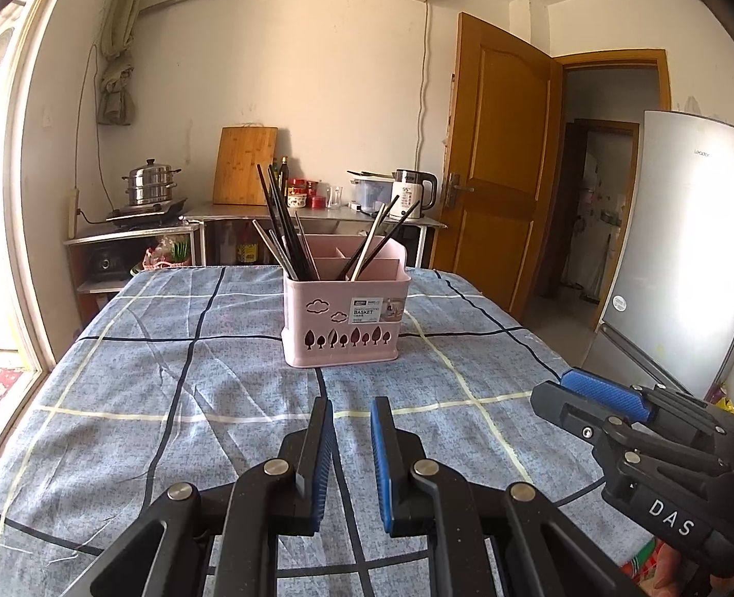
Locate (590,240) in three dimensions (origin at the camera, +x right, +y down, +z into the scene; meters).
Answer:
(2.669, -0.745, 3.044)

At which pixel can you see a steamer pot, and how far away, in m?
[148, 186], 1.145 m

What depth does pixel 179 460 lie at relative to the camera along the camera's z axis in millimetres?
212

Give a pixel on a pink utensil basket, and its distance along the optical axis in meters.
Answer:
[343,319], 0.368 meters

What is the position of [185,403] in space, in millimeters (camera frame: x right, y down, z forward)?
(-188, 106, 276)

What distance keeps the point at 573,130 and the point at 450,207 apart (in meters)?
2.27

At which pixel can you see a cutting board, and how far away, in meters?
(245,165), 1.489 meters

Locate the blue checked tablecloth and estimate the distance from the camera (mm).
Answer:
(153, 376), 303 mm

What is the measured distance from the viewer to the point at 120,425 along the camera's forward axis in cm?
22.4

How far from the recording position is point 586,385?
144 millimetres

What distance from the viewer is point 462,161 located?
57.76 inches

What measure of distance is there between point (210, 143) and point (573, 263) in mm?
3635

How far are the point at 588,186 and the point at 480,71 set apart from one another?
8.029 ft

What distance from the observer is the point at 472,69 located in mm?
1263

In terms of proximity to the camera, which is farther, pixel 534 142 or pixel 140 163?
pixel 534 142

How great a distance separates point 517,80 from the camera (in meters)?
1.32

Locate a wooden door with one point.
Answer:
[502,160]

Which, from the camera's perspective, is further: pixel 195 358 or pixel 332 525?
pixel 195 358

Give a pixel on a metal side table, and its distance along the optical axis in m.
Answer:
[317, 216], 1.355 m

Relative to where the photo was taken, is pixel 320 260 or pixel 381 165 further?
pixel 381 165

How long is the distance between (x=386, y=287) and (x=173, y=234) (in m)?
1.16

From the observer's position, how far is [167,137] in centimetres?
133.3

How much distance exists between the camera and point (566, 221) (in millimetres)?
2806
